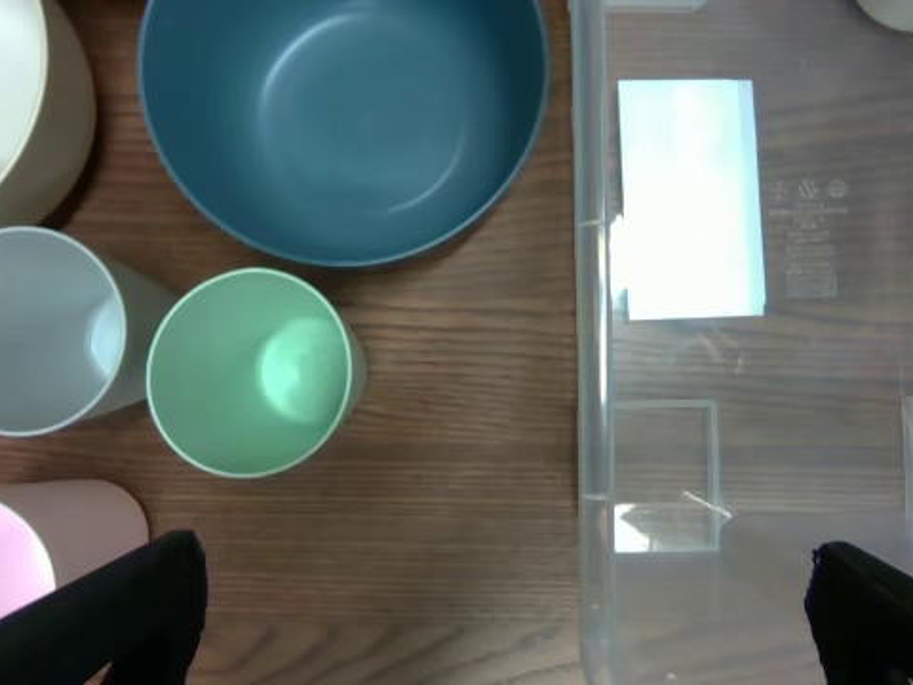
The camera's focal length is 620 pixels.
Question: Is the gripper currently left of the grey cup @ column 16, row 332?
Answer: No.

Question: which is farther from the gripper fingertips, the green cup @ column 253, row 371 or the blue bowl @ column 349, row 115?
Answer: The blue bowl.

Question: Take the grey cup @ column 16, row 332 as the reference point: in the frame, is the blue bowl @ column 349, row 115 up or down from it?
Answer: Up.

